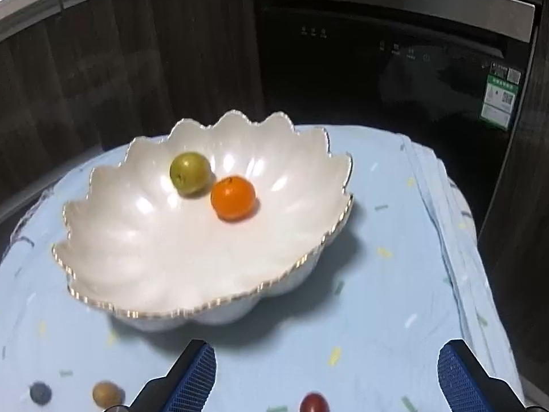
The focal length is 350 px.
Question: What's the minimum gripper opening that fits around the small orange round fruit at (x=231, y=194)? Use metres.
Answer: 0.04 metres.

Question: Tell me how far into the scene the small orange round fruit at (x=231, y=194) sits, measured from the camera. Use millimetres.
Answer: 328 millimetres.

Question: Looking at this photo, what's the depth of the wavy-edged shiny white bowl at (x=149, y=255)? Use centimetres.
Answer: 32 centimetres.

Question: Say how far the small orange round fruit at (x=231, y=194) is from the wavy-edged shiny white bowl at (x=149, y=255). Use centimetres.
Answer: 10 centimetres.

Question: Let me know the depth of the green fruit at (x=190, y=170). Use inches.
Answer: 14 inches.

